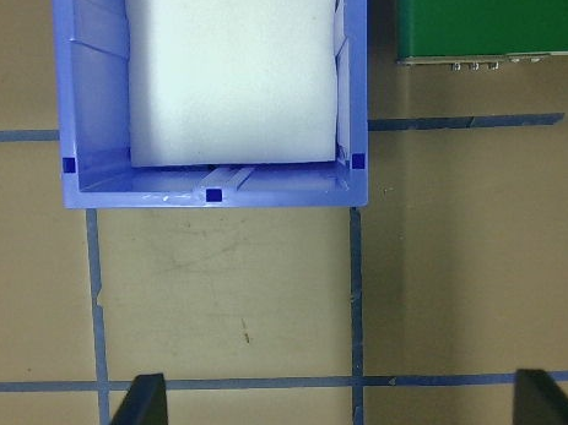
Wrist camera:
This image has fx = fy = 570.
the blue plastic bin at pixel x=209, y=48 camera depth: 45.7 cm
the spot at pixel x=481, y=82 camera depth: 48.3 cm
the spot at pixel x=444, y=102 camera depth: 48.7 cm
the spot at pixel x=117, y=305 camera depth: 53.6 cm
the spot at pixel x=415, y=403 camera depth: 53.8 cm
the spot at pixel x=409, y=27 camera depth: 41.3 cm
